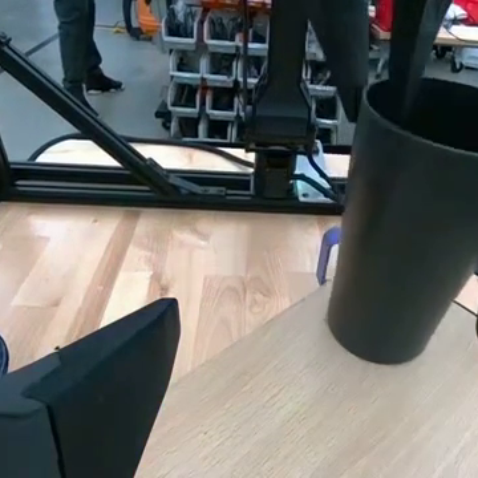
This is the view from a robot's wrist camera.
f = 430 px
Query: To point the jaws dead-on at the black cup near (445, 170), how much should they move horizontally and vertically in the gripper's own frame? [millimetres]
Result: Just 44 mm to the right and 27 mm up.
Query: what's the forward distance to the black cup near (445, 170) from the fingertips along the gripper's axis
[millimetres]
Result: 51 mm or so.
